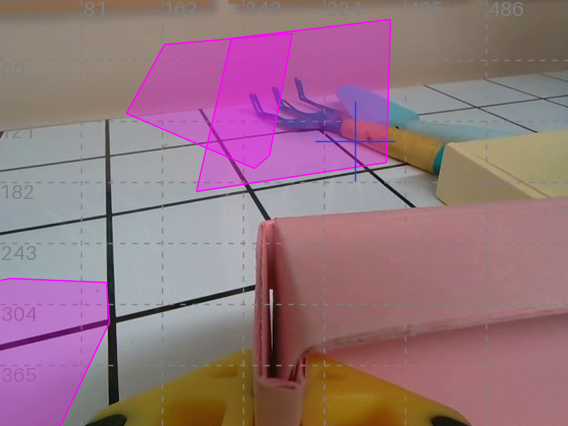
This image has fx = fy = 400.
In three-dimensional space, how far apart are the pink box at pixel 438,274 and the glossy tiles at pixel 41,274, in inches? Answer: 8.6 in or so.
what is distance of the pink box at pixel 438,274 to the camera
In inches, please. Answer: I'd estimate 2.8 in.
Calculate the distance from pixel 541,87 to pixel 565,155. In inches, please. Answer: Roughly 13.9 in in a straight line.
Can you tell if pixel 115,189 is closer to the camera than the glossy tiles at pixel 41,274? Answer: no
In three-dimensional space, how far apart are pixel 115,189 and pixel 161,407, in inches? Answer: The distance is about 10.2 in.
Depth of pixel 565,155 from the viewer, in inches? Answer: 10.0 in from the camera.
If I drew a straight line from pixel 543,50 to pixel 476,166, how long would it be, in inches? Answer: 20.6 in
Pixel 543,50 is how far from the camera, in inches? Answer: Close to 24.8 in.
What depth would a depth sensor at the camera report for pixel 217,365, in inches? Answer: It's roughly 3.2 in from the lens.
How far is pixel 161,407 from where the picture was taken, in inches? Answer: 2.6 in or so.
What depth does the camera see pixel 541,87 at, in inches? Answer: Looks like 21.2 in.
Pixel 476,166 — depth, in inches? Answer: Looks like 9.7 in.
